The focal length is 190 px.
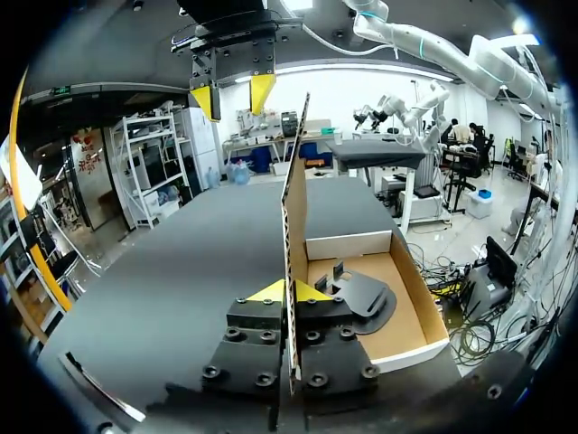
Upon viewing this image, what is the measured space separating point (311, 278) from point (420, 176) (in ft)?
6.429

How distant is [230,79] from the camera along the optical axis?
391.6 cm

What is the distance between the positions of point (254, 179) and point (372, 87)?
381.2cm

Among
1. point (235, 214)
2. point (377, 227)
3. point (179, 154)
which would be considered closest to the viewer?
point (377, 227)

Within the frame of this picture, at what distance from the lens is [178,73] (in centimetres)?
288.2

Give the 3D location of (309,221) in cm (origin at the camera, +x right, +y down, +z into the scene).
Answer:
(4.1, 2.1, 41.3)

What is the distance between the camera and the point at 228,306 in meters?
0.224

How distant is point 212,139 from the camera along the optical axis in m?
4.223

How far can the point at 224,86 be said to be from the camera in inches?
167.05

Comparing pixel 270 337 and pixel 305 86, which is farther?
pixel 305 86

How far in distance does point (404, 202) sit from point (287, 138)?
338.3 cm

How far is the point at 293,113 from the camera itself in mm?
4166

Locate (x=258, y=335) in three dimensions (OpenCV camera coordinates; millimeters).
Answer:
(-13, 52, 67)

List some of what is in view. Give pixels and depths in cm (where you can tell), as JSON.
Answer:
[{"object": "cardboard lid", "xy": [295, 200]}, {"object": "stand", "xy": [361, 293], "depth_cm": 19.2}, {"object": "tray", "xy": [420, 293], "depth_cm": 16.7}]

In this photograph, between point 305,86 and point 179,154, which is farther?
point 305,86

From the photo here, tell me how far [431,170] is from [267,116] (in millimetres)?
4167

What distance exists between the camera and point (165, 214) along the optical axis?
2615 millimetres

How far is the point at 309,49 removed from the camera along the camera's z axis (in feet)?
10.832
